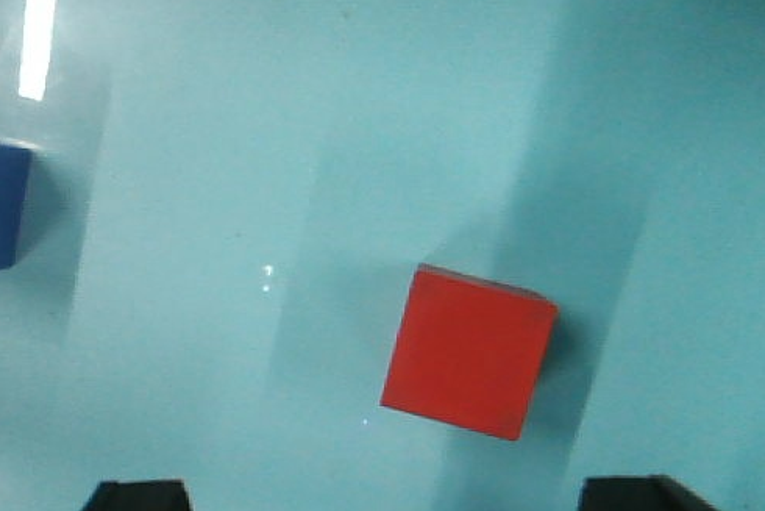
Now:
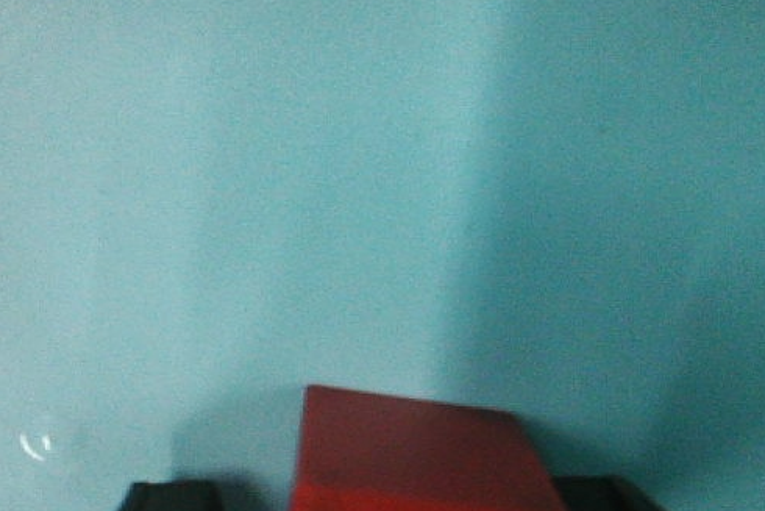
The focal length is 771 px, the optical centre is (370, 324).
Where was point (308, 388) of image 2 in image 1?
[419, 262]
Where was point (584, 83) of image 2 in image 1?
[591, 104]
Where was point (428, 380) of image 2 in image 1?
[489, 267]
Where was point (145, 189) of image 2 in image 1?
[345, 142]
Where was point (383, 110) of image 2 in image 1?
[478, 110]
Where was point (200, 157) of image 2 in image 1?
[377, 127]
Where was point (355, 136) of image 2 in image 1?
[461, 123]
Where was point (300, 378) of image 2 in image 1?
[415, 258]
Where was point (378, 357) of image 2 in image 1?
[461, 250]
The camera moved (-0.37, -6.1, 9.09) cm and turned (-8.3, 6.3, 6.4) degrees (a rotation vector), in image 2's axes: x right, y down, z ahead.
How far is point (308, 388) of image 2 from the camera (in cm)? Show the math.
Match in image 1: (419, 262)
Lens distortion: small
With the camera's turn undone = (419, 262) rotated by (8.3, -6.3, -6.4) degrees = (321, 147)
Disparity in y = 147 - 388 = -241 px
Pixels from centre = 147 - 324 = -177 px
Depth = (focal length * move down - pixels from centre * move ahead) / disparity = (771 * (-6.1) - (-177) * 9.09) / (-241) = (-4703.1 - (-1608.93)) / (-241) = -3094.17 / (-241) = 12.8 cm
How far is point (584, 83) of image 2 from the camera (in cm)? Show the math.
Match in image 1: (591, 104)
Lens distortion: small
With the camera's turn undone = (591, 104) rotated by (8.3, -6.3, -6.4) degrees = (479, -36)
Disparity in y = -36 - 83 = -119 px
Pixels from centre = -36 - 324 = -360 px
Depth = (focal length * move down - pixels from centre * move ahead) / disparity = (771 * (-6.1) - (-360) * 9.09) / (-119) = (-4703.1 - (-3272.4)) / (-119) = -1430.7 / (-119) = 12.0 cm
